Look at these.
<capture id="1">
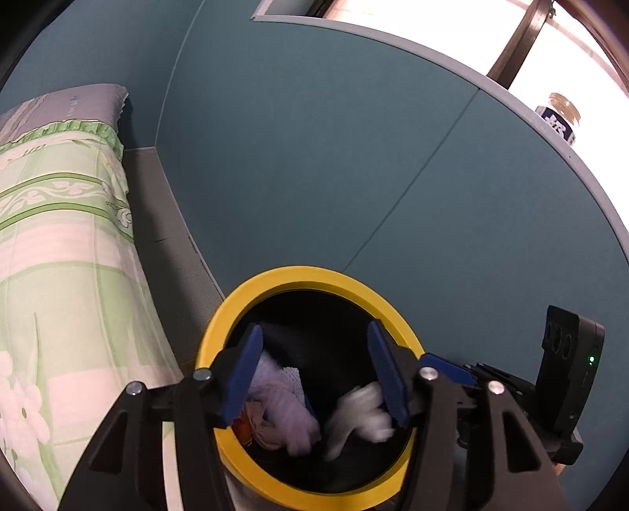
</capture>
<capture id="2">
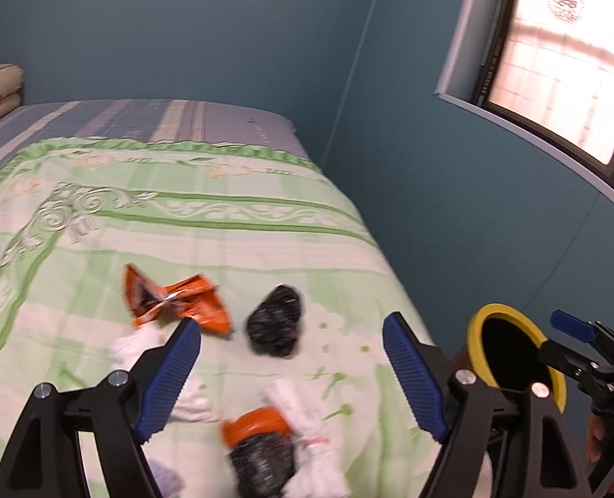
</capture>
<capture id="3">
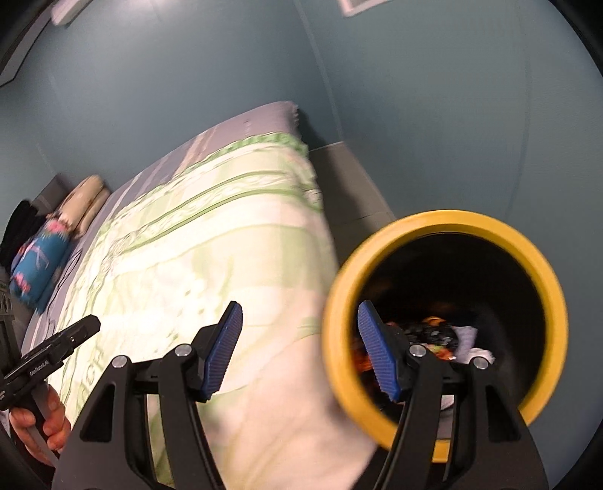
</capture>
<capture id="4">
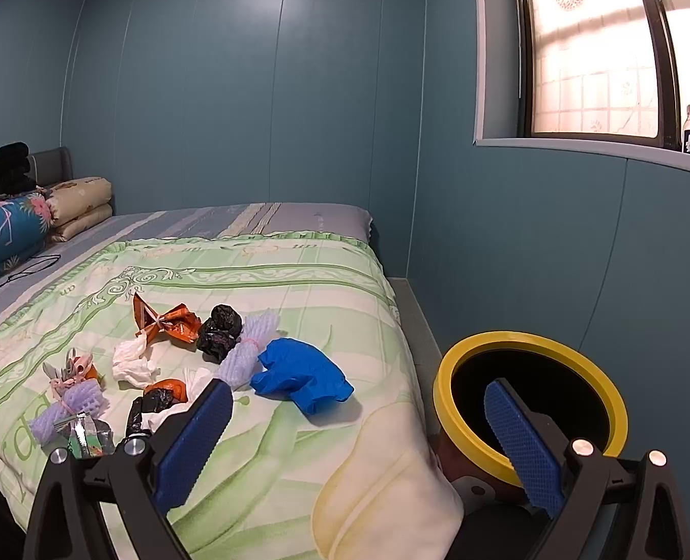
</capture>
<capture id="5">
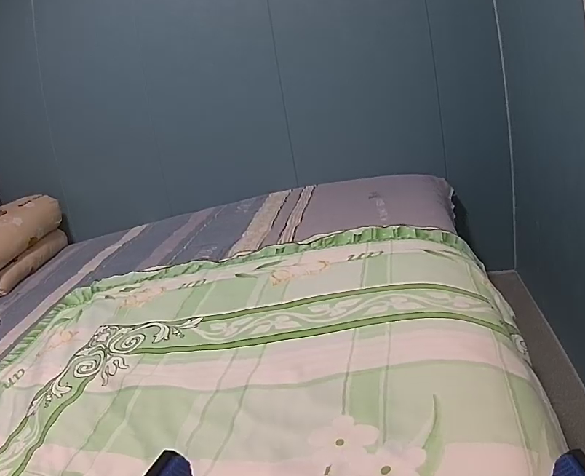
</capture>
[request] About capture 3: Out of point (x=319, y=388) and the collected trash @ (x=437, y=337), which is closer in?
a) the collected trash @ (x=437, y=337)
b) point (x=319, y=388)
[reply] b
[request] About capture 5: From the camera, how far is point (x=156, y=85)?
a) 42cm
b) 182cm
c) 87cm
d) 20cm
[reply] b
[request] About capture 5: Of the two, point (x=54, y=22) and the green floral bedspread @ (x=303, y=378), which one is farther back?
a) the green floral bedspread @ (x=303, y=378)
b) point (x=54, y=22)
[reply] b
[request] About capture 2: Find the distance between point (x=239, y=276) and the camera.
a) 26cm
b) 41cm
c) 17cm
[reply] b
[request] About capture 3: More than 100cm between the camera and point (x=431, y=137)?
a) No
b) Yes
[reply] a
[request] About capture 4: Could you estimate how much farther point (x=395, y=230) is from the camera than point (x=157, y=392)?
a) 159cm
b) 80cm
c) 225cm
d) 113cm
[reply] a
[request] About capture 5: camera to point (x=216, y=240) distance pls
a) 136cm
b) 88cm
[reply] a
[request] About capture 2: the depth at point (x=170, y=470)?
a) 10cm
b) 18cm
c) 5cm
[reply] b
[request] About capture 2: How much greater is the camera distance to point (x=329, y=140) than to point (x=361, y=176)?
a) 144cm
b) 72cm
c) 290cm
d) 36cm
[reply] d
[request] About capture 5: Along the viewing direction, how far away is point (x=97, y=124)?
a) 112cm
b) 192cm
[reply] b
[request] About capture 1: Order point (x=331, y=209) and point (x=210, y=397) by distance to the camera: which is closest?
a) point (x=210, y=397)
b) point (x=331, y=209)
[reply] a
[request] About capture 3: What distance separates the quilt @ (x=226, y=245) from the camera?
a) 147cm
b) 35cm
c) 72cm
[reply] b
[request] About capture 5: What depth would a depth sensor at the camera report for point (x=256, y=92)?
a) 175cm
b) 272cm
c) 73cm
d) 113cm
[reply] a
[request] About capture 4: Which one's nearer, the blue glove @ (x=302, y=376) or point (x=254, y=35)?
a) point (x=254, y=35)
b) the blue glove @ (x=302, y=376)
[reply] b
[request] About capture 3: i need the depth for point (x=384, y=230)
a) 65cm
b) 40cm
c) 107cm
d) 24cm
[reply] d
